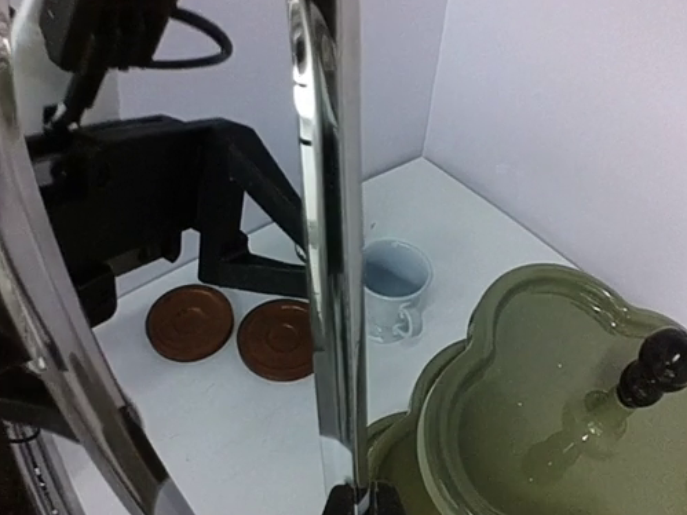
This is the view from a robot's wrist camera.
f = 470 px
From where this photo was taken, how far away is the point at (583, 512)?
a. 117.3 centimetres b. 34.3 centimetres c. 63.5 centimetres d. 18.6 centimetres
d. 18.6 centimetres
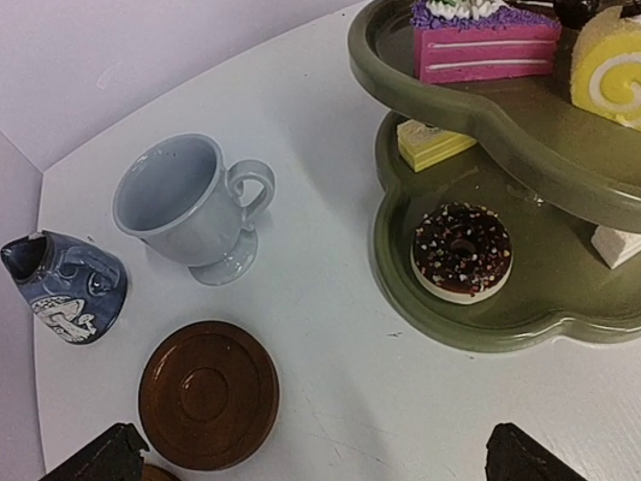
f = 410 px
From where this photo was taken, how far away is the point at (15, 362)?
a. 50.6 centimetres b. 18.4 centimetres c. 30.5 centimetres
c. 30.5 centimetres
